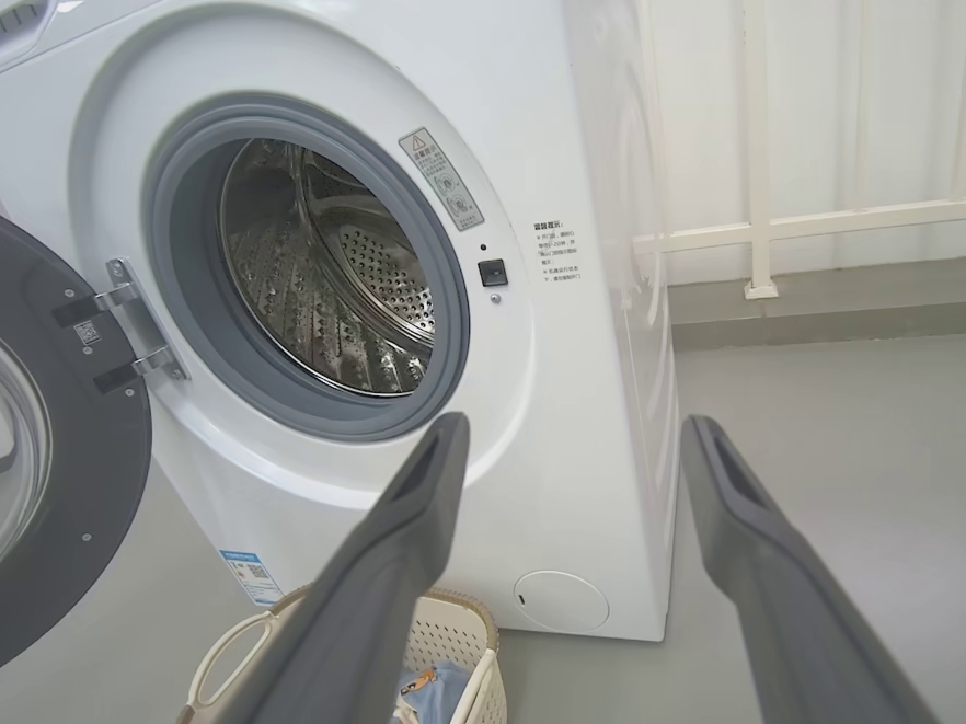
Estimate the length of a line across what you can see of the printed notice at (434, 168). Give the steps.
Actual size ≈ 8.1 cm
Edge pixels: (411, 133), (474, 226)
Size in the image = √((474 - 411)² + (226 - 133)²) = 112 px
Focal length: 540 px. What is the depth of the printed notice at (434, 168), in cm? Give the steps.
Distance = focal length × actual size / size in the image = 540 × 8.1 / 112 = 39.1 cm
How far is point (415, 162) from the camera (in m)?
0.402
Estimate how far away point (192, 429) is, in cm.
58.1
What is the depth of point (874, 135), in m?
1.023
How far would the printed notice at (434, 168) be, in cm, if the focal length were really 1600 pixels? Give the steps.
Distance = focal length × actual size / size in the image = 1600 × 8.1 / 112 = 115.7 cm
